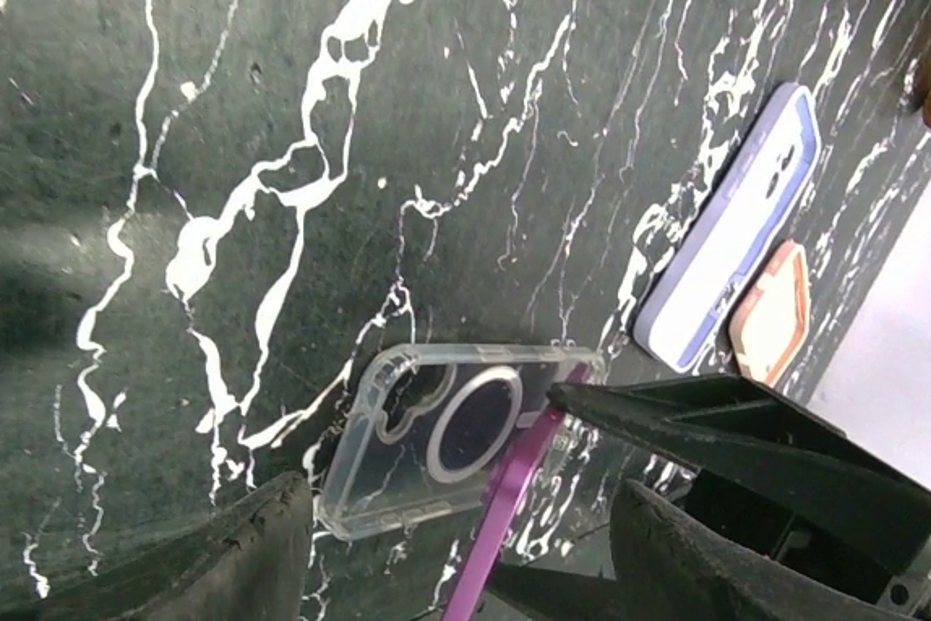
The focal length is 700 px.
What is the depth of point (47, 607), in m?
0.075
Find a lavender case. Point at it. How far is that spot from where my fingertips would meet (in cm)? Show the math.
Where the fingertips would meet: pixel (457, 479), depth: about 14.9 cm
Lavender case: pixel (735, 227), depth: about 37.7 cm
Ahead = object depth - fingertip depth = 37.7 - 14.9 = 22.8 cm
Right of the fingertips: about 14.6 cm
Down from the fingertips: about -10.9 cm
Distance = sqrt(ahead^2 + right^2 + down^2) = sqrt(22.8^2 + 14.6^2 + (-10.9)^2) = 29.2 cm
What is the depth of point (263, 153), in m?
0.168
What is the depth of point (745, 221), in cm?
38.3
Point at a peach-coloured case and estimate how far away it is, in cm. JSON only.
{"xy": [772, 310], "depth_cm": 49.8}
